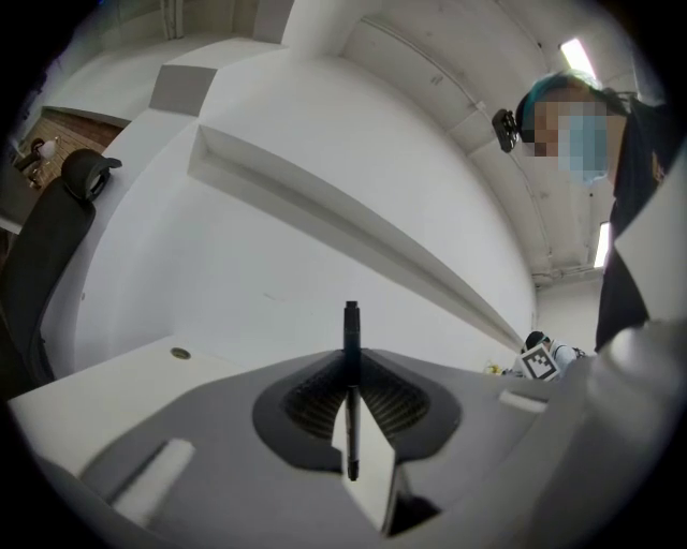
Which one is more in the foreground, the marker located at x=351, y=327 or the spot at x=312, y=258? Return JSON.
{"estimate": "marker located at x=351, y=327"}
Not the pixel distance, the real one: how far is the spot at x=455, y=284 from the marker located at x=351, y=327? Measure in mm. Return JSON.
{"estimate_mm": 1015}
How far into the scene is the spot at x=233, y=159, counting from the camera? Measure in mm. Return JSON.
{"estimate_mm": 529}
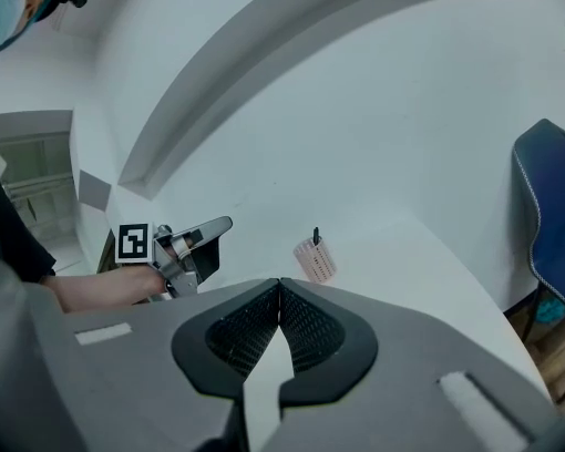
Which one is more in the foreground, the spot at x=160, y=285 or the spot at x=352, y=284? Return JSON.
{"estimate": "spot at x=160, y=285"}
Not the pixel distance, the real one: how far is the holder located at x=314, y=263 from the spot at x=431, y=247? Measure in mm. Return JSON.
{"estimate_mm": 322}
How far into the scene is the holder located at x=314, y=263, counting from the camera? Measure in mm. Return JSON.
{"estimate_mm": 417}
